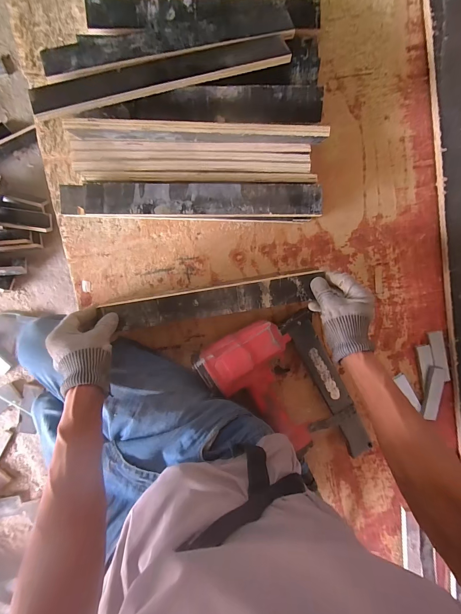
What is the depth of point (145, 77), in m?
0.405
